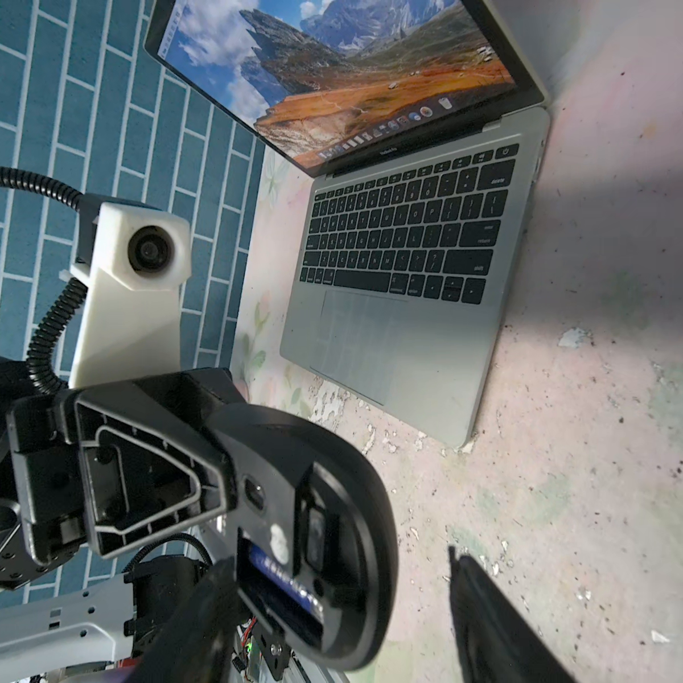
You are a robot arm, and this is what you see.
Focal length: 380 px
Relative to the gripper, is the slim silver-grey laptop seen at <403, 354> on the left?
No
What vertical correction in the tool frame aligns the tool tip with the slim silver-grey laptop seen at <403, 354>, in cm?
Down 5.5 cm
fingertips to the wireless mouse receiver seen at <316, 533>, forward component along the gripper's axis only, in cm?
0.6 cm
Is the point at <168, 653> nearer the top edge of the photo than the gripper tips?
No
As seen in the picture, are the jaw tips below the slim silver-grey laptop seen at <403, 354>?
Yes
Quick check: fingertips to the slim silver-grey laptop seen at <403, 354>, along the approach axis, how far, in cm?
22.2 cm
